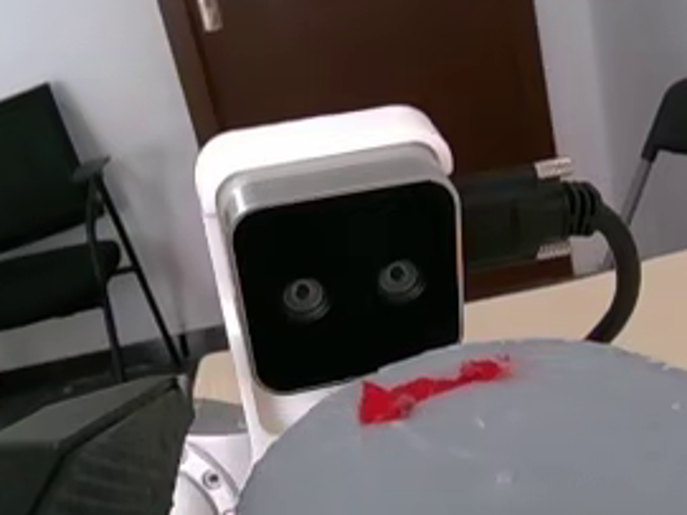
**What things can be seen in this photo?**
Camera, cable, grey rounded object, tabletop, chairs, door, black gripper part

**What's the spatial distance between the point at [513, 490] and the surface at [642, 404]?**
1.6 centimetres

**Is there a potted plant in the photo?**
No, there is no potted plant in view.

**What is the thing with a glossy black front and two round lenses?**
It looks like a camera module in a white and silver housing.

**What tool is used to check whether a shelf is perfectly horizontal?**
A spirit level

